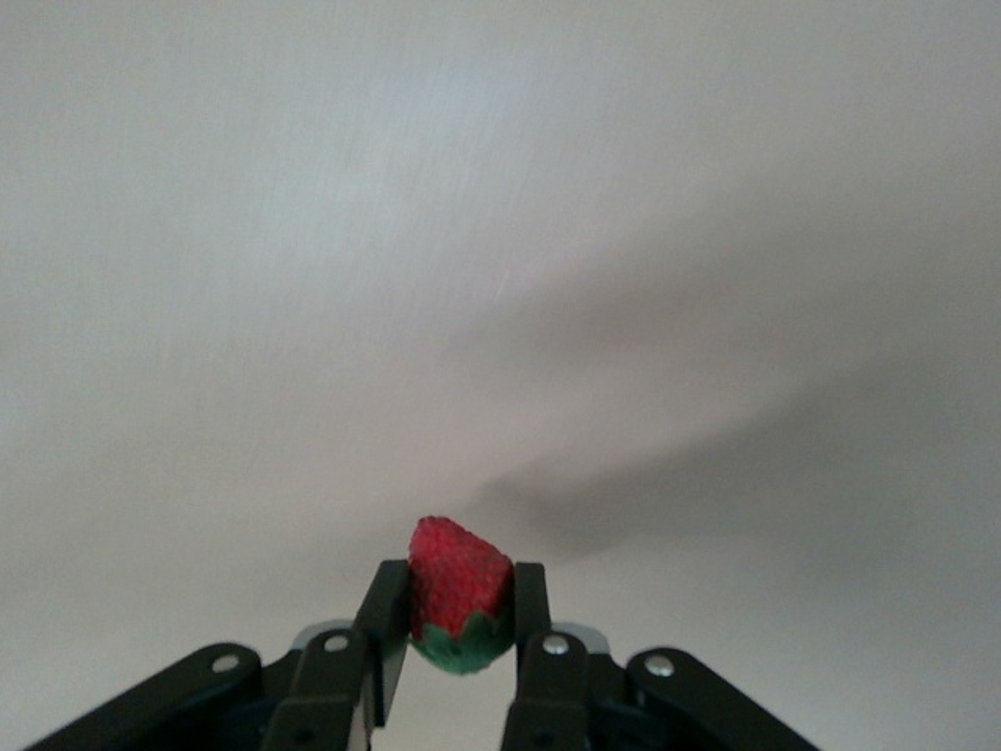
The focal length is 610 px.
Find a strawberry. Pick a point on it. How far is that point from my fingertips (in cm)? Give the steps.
Where the fingertips would meet: pixel (464, 598), depth: about 16.4 cm
Strawberry: pixel (460, 574), depth: about 15.0 cm
Forward = object depth - fingertip depth = 15.0 - 16.4 = -1.4 cm
Right of the fingertips: about 0.0 cm
Down from the fingertips: about -1.1 cm
Total distance = sqrt(forward^2 + right^2 + down^2) = sqrt((-1.4)^2 + 0.0^2 + (-1.1)^2) = 1.8 cm
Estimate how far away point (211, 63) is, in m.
0.191
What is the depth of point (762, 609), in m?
0.211
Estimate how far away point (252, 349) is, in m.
0.212
